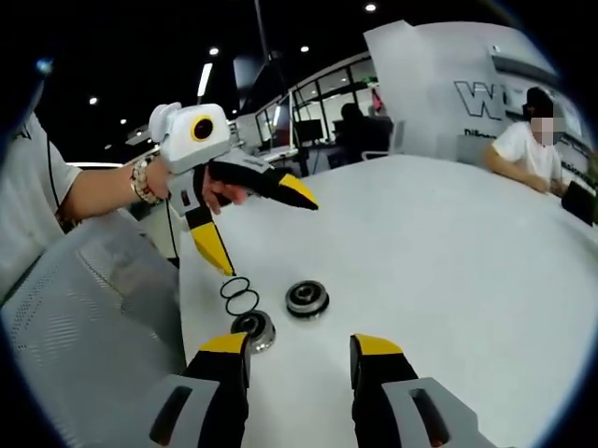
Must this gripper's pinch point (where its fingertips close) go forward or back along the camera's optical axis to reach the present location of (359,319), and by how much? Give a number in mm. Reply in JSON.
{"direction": "forward", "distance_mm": 47}

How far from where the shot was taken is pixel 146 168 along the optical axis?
0.602 ft

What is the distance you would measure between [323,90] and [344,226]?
4005 millimetres

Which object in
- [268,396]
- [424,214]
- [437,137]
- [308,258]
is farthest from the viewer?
[437,137]

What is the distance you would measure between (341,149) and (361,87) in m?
1.834

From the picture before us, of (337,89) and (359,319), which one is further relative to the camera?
(337,89)

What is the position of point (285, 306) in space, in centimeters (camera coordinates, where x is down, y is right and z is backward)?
(7.4, -1.7, -20.6)

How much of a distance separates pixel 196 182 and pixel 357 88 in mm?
3688

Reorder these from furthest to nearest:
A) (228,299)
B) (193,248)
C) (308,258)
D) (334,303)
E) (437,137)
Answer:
(437,137)
(193,248)
(308,258)
(228,299)
(334,303)

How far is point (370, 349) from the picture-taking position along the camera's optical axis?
3.23 inches

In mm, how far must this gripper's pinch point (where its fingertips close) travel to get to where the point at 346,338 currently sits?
56

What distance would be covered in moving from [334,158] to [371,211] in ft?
6.120

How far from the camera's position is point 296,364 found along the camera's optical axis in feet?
0.472

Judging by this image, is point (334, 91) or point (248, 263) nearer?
point (248, 263)

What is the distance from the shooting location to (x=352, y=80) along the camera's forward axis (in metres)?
2.557

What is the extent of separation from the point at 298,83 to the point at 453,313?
451.1 centimetres

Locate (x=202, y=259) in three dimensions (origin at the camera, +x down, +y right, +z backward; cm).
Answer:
(3.8, -18.6, -33.7)

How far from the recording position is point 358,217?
0.357 meters

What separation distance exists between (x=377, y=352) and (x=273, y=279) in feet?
0.615

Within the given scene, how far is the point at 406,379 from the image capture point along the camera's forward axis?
0.172 feet

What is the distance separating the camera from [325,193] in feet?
1.727

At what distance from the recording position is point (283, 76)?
2.150ft

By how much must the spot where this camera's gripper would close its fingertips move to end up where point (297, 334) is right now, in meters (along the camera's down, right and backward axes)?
(0.029, -0.007, -0.046)

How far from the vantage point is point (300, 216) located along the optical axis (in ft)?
1.375

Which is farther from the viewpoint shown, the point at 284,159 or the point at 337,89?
the point at 337,89

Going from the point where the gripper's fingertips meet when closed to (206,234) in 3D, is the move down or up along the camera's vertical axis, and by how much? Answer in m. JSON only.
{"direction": "up", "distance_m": 0.066}

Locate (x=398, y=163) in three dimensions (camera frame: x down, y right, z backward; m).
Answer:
(-0.330, 0.427, -0.748)
